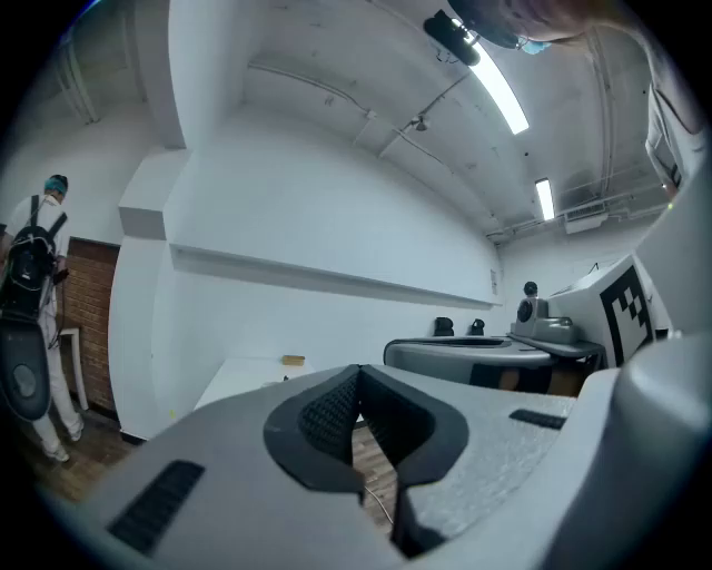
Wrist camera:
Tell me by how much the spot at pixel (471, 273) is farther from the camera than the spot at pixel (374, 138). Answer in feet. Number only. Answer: 3.1
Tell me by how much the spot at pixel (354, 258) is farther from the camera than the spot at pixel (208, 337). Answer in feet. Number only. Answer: 1.7
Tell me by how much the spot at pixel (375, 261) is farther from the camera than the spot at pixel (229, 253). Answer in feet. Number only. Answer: 2.0
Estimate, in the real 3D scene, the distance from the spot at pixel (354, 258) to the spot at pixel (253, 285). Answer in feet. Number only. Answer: 2.9
